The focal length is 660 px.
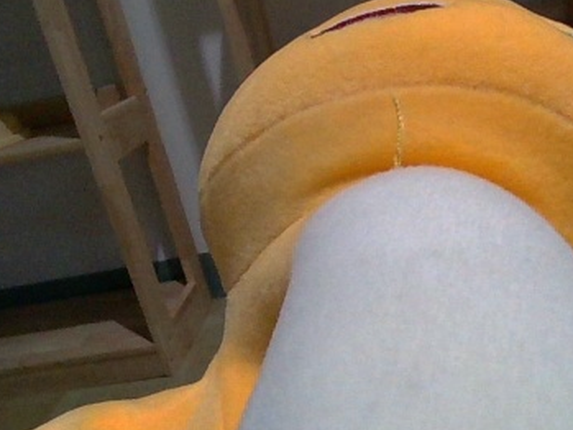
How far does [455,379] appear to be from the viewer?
73 millimetres

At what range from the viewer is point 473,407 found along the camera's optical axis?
0.069 metres

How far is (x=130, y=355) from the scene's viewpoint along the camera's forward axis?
1148mm

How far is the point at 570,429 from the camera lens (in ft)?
0.220

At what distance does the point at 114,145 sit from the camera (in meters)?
1.082

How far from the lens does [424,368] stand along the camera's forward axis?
7.5cm

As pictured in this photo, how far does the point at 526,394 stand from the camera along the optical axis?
0.070 m

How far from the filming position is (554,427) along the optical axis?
2.63 inches

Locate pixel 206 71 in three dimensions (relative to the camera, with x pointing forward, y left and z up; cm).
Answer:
(118.3, 13.8, 25.3)

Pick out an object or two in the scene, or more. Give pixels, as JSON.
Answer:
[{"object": "orange-yellow plush animal", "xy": [435, 138]}]
